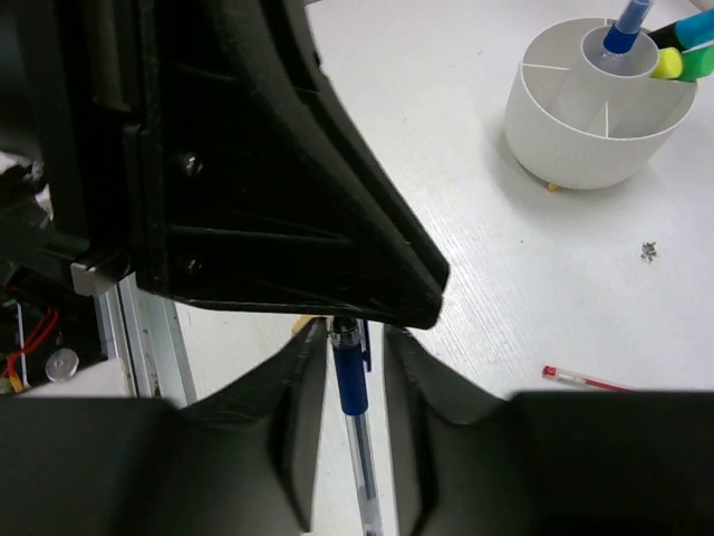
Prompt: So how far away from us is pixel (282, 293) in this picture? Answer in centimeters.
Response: Around 12.8 cm.

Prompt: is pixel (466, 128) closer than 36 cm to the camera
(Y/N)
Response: N

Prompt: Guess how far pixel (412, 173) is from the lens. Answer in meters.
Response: About 0.462 m.

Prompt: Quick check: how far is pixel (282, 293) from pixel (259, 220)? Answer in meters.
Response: Just about 0.023 m.

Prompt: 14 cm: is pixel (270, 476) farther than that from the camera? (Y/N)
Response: N

